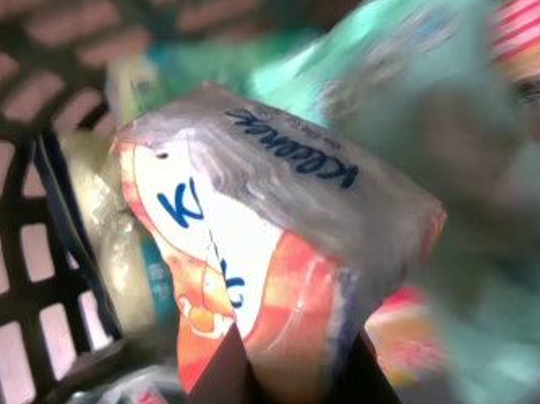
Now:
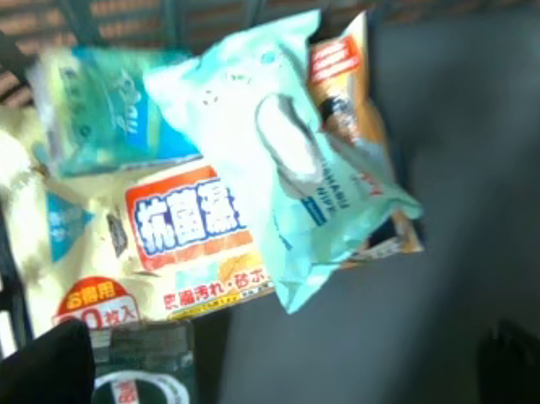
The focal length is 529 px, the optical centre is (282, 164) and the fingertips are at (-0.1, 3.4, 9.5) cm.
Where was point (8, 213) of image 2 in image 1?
[103, 264]
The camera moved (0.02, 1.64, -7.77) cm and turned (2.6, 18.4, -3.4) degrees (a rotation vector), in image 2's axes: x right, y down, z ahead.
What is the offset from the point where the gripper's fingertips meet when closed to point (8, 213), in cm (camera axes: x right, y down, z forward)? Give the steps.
Same point in image 1: (103, 264)
Lens distortion: small
With the camera's turn undone = (103, 264) rotated by (-2.6, -18.4, 3.4) degrees = (-130, 292)
Disparity in x = -130 − 8 = -138 px
Pixels from centre = -130 − 282 = -412 px
Depth = (focal length × move right − pixels from centre × move ahead) ÷ disparity = (529 × 0.02 − (-412) × (-7.77)) ÷ (-138) = (10.58 − 3201.24) ÷ (-138) = -3190.66 ÷ (-138) = 23.1 cm
Right of the camera = (x − centre x) × depth ÷ focal length = (8 − 282) × 23.1 ÷ 529 = -12.0 cm
Down from the camera = (y − centre y) × depth ÷ focal length = (213 − 164) × 23.1 ÷ 529 = 2.1 cm
From the fingertips = (right, down, depth) − fingertips = (-12.0, 2.1, 23.1) − (-0.1, 3.4, 9.5) = (-11.9, -1.3, 13.6) cm
Between the fingers? no
